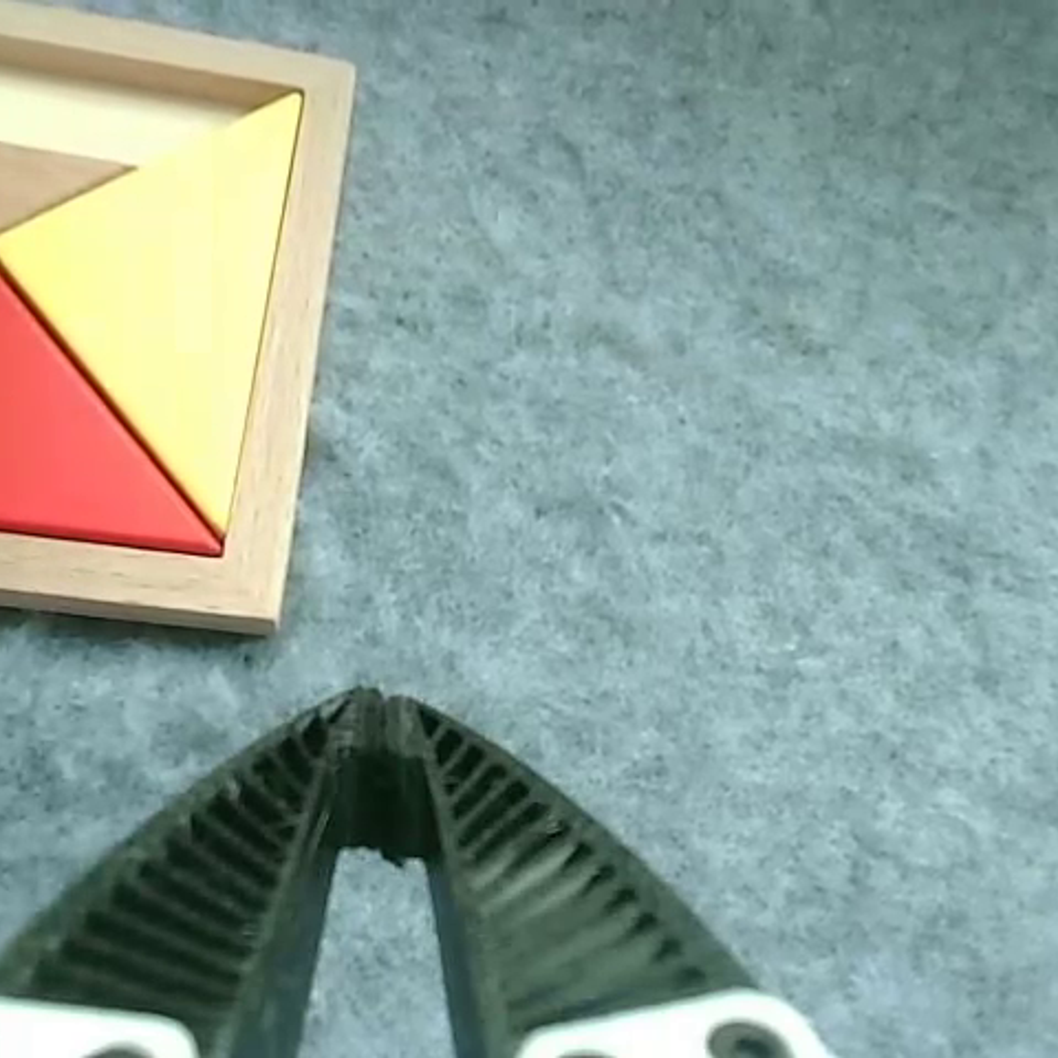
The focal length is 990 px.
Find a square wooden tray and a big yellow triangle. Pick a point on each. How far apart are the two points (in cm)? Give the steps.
Square wooden tray: pixel (111, 89), depth: about 20.0 cm
Big yellow triangle: pixel (150, 270), depth: about 17.8 cm
Offset in the image plane: about 4.5 cm
Depth offset = 20.0 - 17.8 = 2.2 cm
Straight-line distance = sqrt(offset in the image plane^2 + depth offset^2) = sqrt(4.5^2 + 2.2^2) = 5.0 cm
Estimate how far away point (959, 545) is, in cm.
19.6
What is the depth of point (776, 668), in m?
0.179
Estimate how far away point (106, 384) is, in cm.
16.8
